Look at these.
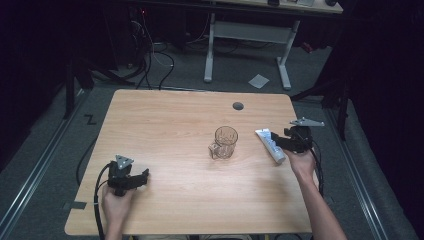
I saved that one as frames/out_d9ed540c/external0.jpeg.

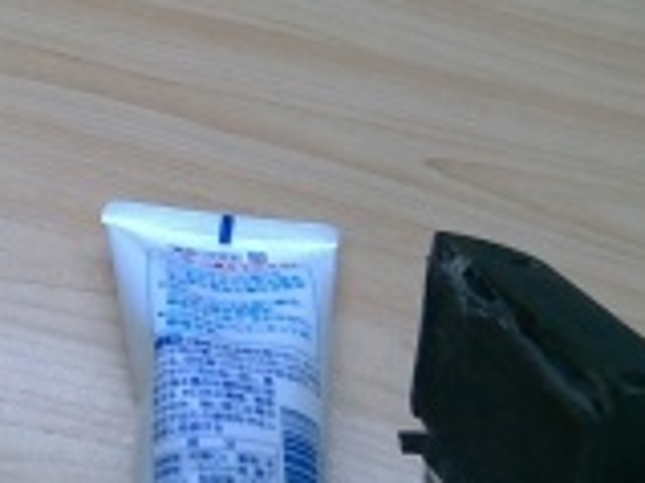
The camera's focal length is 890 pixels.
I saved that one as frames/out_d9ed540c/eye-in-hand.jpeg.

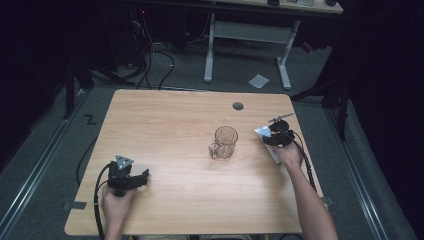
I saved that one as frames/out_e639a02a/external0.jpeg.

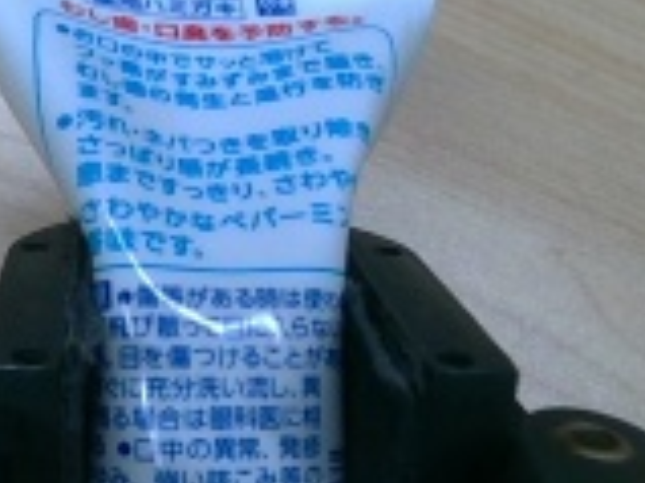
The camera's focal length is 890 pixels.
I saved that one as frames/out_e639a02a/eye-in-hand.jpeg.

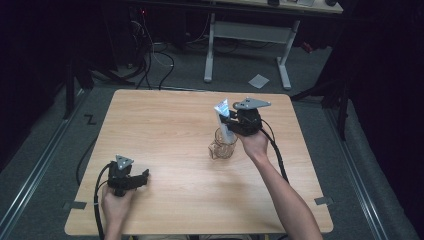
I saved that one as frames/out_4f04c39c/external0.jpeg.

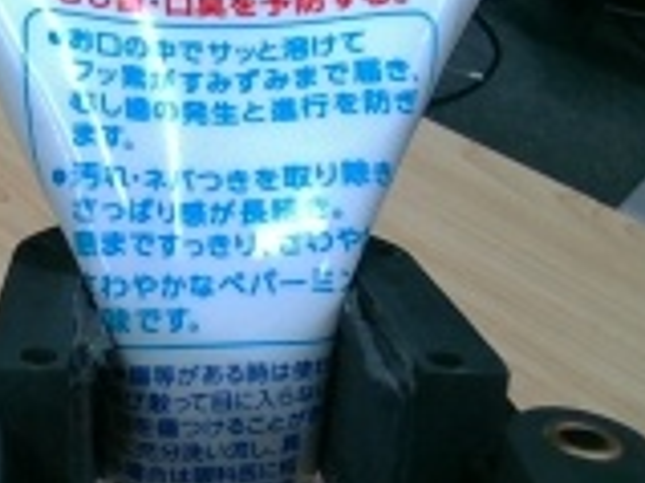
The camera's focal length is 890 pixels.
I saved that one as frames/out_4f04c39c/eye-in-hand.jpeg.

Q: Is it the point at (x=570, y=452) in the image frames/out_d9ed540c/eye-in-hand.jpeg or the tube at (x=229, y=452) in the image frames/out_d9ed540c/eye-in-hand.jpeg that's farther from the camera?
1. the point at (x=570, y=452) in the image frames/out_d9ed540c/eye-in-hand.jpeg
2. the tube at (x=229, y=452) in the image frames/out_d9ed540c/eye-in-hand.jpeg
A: 2
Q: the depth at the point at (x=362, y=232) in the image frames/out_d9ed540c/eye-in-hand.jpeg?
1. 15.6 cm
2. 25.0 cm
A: 2
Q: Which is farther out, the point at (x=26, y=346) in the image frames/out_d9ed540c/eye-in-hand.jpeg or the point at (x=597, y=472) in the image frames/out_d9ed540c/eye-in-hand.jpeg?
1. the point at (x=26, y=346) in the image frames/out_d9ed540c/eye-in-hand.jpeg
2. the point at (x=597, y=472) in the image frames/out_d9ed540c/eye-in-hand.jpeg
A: 1
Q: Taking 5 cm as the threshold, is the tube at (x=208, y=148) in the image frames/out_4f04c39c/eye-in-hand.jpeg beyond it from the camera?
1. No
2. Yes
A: 2
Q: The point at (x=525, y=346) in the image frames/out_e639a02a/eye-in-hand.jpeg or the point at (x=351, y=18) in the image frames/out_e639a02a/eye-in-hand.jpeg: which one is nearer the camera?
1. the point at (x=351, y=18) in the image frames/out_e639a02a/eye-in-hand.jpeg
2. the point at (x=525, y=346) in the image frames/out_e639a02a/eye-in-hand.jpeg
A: 1
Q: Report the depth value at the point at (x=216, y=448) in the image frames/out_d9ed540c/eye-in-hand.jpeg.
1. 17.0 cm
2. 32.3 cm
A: 1
